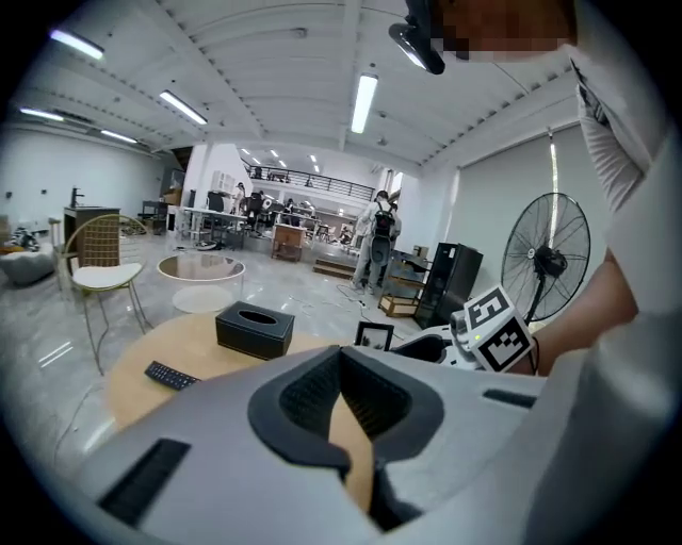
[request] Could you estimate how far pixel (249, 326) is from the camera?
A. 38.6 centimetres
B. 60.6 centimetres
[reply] A.
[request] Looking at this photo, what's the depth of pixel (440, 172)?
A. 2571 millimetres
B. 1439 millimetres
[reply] A.
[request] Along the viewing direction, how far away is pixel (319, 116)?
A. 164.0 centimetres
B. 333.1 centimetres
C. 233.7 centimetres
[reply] C.
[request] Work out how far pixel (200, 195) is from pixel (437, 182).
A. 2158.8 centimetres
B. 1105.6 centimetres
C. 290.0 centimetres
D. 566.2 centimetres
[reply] D.
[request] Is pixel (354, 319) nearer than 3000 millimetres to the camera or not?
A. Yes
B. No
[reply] A.
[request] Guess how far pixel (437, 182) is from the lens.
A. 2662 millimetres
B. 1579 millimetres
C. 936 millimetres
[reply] A.
